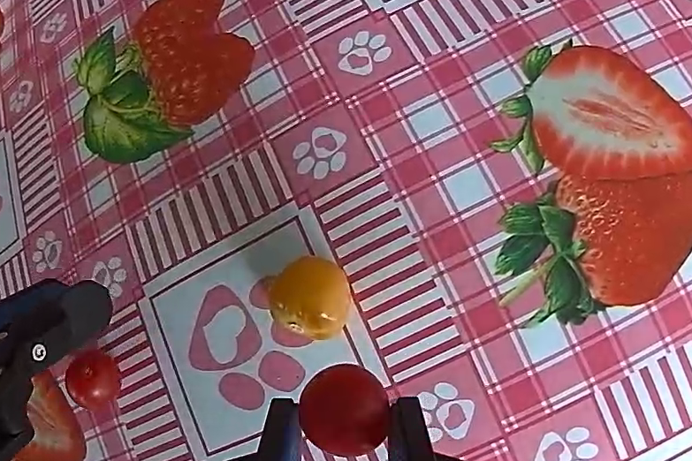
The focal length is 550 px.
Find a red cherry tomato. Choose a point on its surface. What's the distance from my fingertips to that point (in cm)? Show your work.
Where the fingertips would meet: pixel (345, 429), depth ≈ 12.9 cm
Red cherry tomato: pixel (343, 409), depth ≈ 12.0 cm
Forward = object depth − fingertip depth = 12.0 − 12.9 = -0.9 cm
Right of the fingertips ≈ -0.1 cm
Down from the fingertips ≈ -0.7 cm
Total distance = √(forward² + right² + down²) = √((-0.9)² + (-0.1)² + (-0.7)²) = 1.1 cm
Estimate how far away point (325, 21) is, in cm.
18.9
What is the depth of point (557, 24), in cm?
16.3
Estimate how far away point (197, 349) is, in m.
0.187
